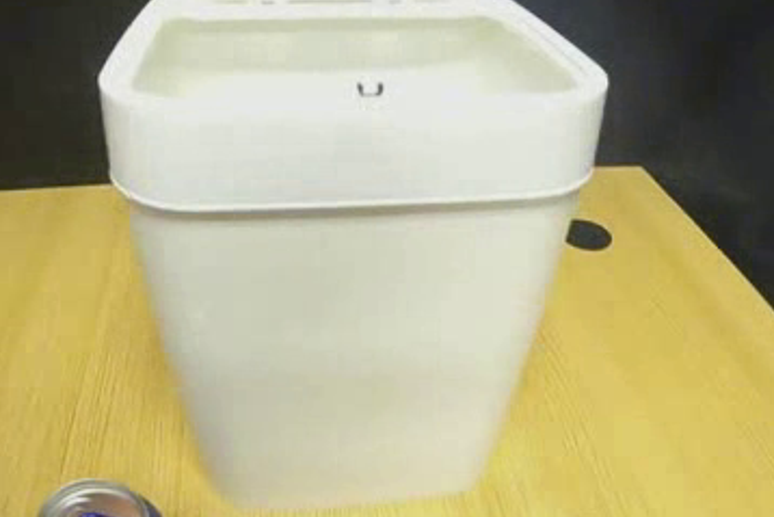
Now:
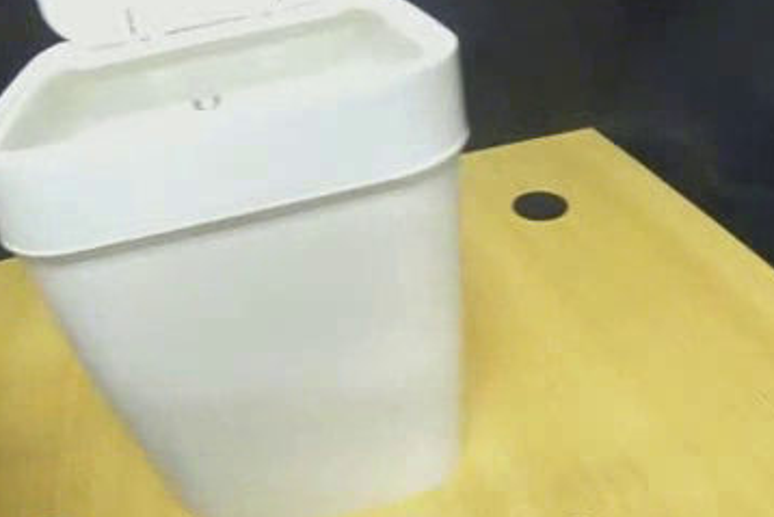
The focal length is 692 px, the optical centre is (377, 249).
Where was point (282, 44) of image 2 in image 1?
[398, 33]
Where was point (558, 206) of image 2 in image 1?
[602, 238]
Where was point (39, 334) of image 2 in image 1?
[73, 274]
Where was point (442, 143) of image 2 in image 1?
[573, 175]
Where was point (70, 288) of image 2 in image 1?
[169, 245]
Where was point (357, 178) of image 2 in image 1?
[493, 190]
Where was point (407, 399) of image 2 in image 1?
[461, 404]
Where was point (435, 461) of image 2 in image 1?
[462, 467]
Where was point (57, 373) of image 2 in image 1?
[82, 318]
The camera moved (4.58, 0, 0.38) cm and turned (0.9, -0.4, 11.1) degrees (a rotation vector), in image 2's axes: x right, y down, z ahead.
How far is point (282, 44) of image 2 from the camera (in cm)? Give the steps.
Same point in image 1: (398, 33)
Lens distortion: too large to triangulate
Depth ≈ 39.3 cm
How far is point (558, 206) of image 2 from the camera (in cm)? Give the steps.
Same point in image 1: (602, 238)
Lens distortion: too large to triangulate
Depth ≈ 64.9 cm
